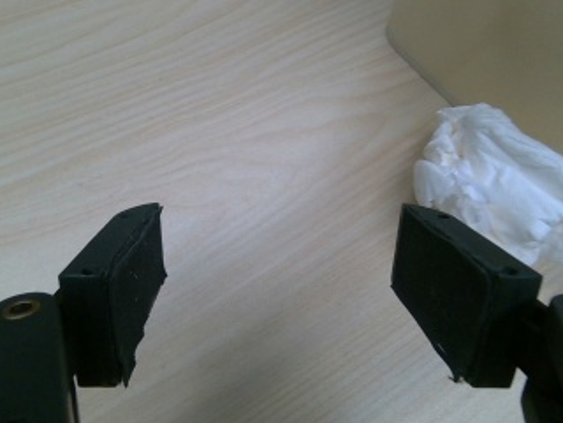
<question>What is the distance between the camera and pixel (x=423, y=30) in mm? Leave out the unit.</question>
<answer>201</answer>
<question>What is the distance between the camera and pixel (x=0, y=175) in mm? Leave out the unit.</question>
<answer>160</answer>
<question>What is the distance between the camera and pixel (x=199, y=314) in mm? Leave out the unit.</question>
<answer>141</answer>
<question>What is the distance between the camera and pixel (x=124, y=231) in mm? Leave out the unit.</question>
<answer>81</answer>
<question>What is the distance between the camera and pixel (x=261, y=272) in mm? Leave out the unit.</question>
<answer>151</answer>
